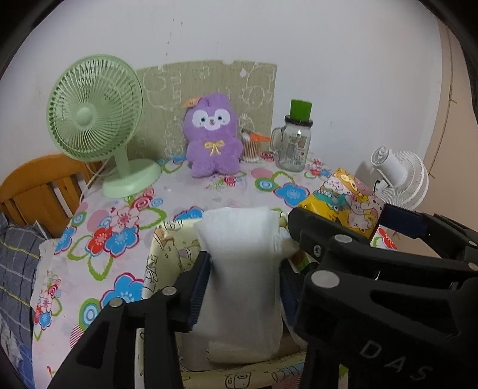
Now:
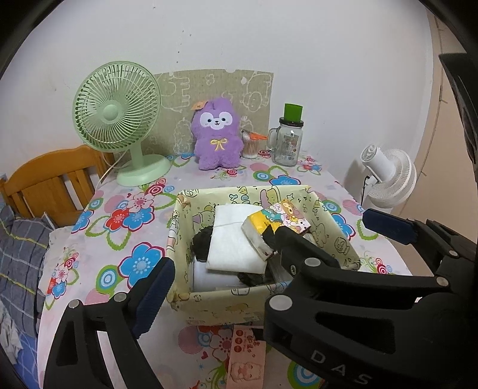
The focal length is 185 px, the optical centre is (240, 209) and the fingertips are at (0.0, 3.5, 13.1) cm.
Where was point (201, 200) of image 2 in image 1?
[186, 235]
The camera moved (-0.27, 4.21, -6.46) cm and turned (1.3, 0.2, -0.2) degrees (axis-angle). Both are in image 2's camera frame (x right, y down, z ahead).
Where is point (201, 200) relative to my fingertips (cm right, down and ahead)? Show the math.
In image 1: (186, 235)
Lens distortion: small
Corrected for the turn = (186, 235) rotated by (-1.3, -0.2, 0.2) degrees = (185, 239)
Disparity in y = 239 - 200 = 39 px
Pixels from centre = 239 - 209 = 30 px
Depth = (focal length · move down - pixels from centre · move ahead) / disparity = (185 · 4.21 - 30 · (-6.46)) / 39 = (778.85 - (-193.8)) / 39 = 972.65 / 39 = 24.9 cm
Right of the camera ≈ -5.4 cm
Down from the camera ≈ -1.1 cm
From the fingertips = (right, down, depth) - fingertips = (-5.4, -1.1, 24.9) - (0.0, 3.5, 13.1) = (-5.4, -4.6, 11.8) cm
Would closing now pinch that exact spot? no
